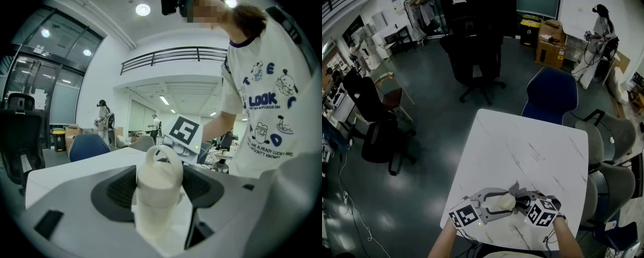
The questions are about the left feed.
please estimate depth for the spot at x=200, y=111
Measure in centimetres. Approximately 471.7 cm.
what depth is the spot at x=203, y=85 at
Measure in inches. It's roughly 90.6 in from the lens.
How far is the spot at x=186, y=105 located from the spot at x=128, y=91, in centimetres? roughly 365.4 cm
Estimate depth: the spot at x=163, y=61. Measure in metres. Close to 2.023 m.
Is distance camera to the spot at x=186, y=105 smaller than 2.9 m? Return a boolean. false
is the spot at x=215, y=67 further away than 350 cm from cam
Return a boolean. false
